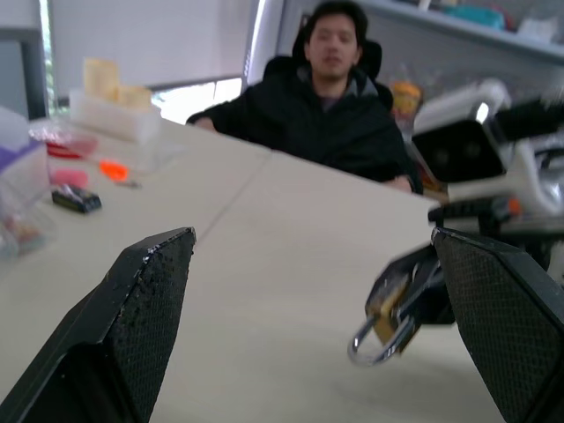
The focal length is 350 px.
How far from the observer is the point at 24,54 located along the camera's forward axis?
790 millimetres

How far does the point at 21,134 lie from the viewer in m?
0.346

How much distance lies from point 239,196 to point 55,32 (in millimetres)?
709

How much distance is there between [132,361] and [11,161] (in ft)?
1.182

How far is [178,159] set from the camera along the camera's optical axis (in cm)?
57.1

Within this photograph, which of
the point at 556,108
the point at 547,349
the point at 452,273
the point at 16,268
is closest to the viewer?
the point at 547,349

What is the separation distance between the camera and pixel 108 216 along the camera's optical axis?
1.283ft

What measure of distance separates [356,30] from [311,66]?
16.1 cm

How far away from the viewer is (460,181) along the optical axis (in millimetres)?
181

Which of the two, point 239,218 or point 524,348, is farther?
point 239,218

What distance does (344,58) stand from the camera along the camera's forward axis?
0.954 metres

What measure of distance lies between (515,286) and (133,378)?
7.5cm

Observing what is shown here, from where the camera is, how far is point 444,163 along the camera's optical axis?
0.180 metres

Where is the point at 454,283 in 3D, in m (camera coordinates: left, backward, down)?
(-0.045, -0.091, 0.018)

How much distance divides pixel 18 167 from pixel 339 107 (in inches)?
33.18

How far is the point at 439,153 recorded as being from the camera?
0.178 m

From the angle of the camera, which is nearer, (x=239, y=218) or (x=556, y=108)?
(x=556, y=108)

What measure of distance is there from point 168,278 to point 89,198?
1.174 ft

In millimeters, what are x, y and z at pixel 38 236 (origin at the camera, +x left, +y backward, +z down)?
(223, -312, 21)

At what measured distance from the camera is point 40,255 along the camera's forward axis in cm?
31.5

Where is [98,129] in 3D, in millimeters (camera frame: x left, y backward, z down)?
(311, -579, -141)

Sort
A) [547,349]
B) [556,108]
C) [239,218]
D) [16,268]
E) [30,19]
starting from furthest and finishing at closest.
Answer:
[30,19]
[239,218]
[16,268]
[556,108]
[547,349]

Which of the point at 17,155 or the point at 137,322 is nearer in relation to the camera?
the point at 137,322
